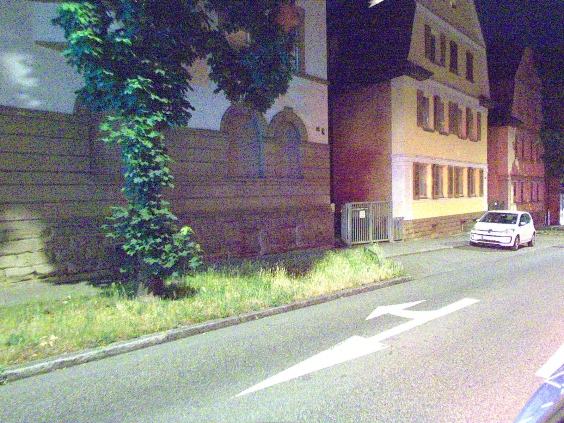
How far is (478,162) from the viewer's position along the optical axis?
64.6 ft

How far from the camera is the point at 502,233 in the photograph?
532 inches

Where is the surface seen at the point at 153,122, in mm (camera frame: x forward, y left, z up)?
(4718, 1757, 1168)

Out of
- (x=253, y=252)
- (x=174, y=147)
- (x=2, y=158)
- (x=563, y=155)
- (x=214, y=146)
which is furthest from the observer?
(x=563, y=155)

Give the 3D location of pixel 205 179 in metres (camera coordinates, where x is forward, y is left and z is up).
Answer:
(8.49, 1.86, 0.76)

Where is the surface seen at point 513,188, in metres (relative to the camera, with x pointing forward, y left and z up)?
(23.64, -15.40, 1.49)

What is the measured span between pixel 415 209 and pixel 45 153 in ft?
44.3

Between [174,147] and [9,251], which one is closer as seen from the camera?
[9,251]

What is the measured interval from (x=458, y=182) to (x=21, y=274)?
18089 millimetres

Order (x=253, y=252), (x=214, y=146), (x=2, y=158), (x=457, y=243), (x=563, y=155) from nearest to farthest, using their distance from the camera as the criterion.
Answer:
(x=2, y=158), (x=214, y=146), (x=253, y=252), (x=457, y=243), (x=563, y=155)

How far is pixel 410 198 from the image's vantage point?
15.0 metres

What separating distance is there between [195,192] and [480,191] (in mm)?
17867

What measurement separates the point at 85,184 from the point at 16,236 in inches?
57.0

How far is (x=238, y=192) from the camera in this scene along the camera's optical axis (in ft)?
29.9

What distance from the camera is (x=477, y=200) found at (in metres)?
19.7

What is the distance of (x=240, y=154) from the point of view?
9.35 m

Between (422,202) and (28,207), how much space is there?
14.2 m

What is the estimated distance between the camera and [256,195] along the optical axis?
9527 millimetres

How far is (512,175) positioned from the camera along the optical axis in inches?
923

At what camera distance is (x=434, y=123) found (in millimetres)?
16275

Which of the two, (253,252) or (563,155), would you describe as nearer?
(253,252)

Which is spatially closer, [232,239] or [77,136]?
[77,136]

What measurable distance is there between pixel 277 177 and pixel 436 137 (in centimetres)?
1004
